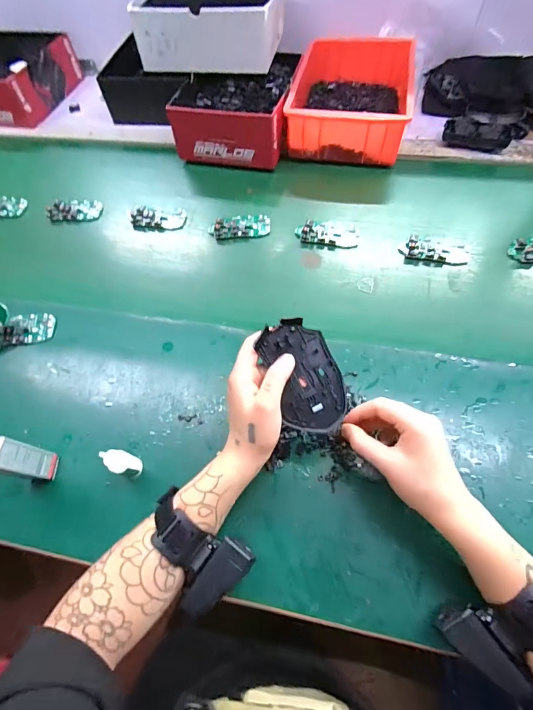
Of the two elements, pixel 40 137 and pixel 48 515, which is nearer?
pixel 48 515

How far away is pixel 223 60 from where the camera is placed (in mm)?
627

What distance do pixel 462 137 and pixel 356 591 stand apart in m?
0.726

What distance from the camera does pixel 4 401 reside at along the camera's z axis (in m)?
0.459

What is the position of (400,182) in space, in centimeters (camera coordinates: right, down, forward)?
(22.8, -29.5, 61.1)

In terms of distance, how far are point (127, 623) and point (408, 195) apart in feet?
2.204

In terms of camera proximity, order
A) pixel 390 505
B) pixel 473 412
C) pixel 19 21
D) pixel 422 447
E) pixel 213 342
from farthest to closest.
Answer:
pixel 19 21, pixel 213 342, pixel 473 412, pixel 390 505, pixel 422 447

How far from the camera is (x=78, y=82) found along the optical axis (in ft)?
2.863

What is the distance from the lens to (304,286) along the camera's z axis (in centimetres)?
51.8

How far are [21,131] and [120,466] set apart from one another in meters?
0.801

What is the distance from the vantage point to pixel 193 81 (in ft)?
2.184

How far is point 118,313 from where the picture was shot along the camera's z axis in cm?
50.7

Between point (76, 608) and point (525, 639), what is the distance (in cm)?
35.8

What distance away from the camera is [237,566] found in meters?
0.319

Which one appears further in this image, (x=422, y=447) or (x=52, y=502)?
(x=52, y=502)

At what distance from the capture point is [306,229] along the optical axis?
559 mm

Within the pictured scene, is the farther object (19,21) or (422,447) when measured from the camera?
(19,21)

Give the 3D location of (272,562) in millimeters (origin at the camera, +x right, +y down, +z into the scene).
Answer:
(6, 207, 357)

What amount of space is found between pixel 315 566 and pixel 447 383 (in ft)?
0.827

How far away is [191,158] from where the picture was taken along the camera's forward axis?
0.658m

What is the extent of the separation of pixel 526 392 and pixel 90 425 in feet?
1.693

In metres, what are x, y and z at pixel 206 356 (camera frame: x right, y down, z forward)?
(-0.078, 0.002, 0.466)

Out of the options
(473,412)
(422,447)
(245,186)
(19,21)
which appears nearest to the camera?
(422,447)
